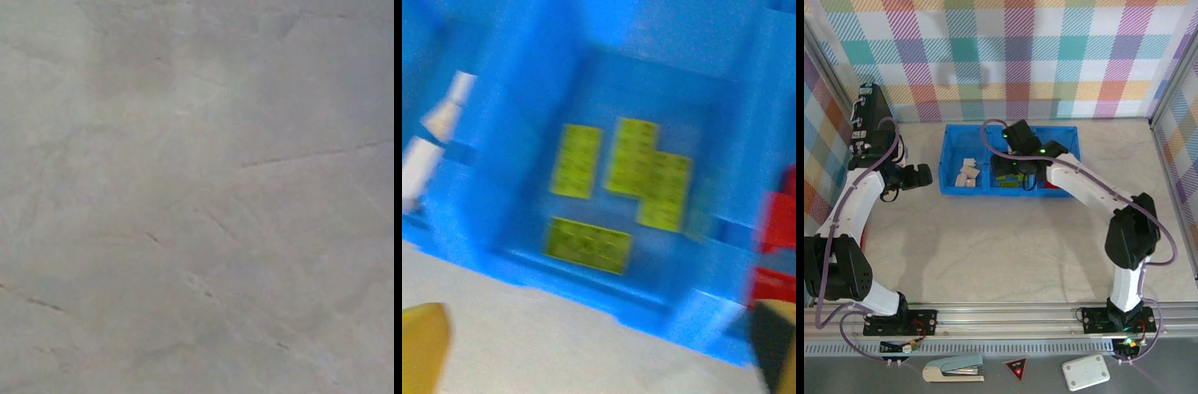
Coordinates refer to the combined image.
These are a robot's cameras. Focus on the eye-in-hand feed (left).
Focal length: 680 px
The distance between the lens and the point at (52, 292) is 24 centimetres.
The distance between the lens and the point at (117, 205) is 24 centimetres.
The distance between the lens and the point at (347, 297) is 24 centimetres.
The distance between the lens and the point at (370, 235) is 24 centimetres.
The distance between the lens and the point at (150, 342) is 24 centimetres.
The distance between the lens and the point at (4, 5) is 24 centimetres.
